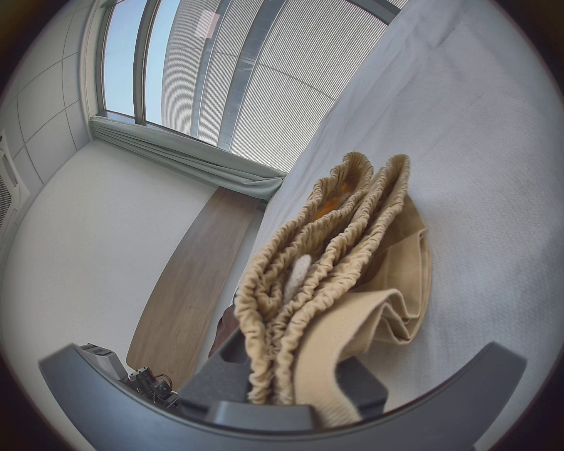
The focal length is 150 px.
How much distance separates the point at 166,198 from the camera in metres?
1.06

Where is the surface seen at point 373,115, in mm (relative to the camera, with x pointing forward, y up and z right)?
(212, 200, 168)

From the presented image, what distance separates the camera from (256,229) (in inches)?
46.88

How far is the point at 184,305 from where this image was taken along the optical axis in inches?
28.62

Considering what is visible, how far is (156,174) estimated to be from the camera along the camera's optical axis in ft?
3.71

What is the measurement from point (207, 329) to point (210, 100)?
147.8 centimetres

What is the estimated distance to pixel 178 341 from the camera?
606 mm

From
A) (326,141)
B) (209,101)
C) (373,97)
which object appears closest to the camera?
(373,97)

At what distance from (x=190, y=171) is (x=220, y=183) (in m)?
0.29

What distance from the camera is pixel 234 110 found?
0.87 meters

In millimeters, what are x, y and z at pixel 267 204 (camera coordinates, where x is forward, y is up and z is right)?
(1297, 182, -116)

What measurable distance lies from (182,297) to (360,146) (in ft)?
3.42

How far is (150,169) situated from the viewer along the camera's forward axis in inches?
44.29

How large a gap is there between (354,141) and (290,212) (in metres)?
0.28

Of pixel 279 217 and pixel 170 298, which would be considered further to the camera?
pixel 170 298

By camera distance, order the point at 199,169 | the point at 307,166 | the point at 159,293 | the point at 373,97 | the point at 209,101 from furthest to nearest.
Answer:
1. the point at 199,169
2. the point at 209,101
3. the point at 159,293
4. the point at 307,166
5. the point at 373,97

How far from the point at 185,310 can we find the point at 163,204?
82.3cm

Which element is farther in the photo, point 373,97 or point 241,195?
point 241,195

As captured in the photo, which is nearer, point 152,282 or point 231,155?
point 152,282

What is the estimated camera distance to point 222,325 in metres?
0.44

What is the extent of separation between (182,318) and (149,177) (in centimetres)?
122.7

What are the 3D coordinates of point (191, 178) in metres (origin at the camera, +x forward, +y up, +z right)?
(1.254, 0.436, -0.829)

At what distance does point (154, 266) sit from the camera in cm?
78.5
